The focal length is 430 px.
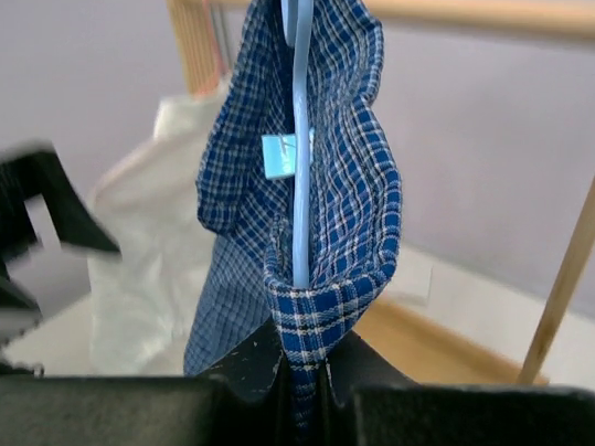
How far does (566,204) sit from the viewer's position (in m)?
0.73

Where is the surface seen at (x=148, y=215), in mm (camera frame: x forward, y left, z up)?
(559, 189, 9)

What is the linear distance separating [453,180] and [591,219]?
1.755 feet

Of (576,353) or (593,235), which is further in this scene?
(576,353)

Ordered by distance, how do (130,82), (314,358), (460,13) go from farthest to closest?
(130,82)
(460,13)
(314,358)

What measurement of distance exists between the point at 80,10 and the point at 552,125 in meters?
0.86

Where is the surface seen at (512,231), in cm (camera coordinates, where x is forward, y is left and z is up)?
(82.3, -42.1, -1.6)

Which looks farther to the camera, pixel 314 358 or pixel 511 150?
pixel 511 150

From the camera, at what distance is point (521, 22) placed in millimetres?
306

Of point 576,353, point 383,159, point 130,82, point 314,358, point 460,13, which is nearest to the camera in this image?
point 314,358

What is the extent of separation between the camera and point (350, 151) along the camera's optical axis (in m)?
0.13

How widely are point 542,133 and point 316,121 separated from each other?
27.11 inches

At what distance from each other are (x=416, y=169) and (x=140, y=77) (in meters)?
0.62

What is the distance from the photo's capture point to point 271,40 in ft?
0.54

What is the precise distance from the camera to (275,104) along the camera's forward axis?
0.17 meters

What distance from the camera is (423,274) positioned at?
2.918 feet

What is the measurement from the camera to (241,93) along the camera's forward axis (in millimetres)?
169

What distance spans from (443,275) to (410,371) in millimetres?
257

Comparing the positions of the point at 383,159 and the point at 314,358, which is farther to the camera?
the point at 383,159

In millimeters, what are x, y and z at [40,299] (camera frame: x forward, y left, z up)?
(940, 551, -165)

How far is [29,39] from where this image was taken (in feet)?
2.54

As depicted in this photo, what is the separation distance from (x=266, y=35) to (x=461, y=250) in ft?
2.81

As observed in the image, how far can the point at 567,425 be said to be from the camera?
0.03 metres
